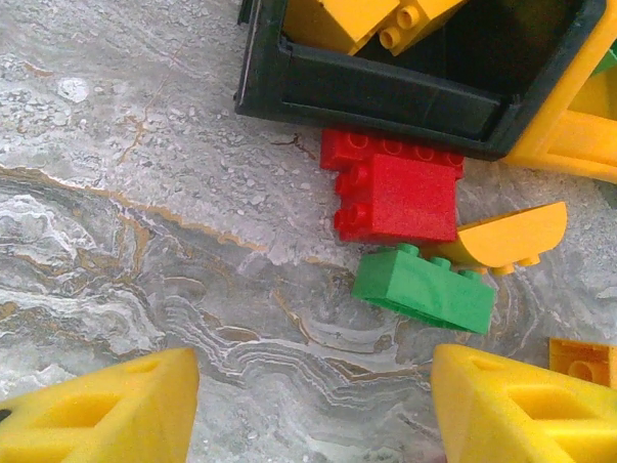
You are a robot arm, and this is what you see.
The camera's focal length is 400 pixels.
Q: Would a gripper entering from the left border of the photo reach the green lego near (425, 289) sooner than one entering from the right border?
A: no
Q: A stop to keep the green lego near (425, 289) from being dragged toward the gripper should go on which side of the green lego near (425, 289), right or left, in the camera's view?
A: left
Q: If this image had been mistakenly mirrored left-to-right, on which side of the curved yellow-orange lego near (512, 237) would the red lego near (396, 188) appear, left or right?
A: right
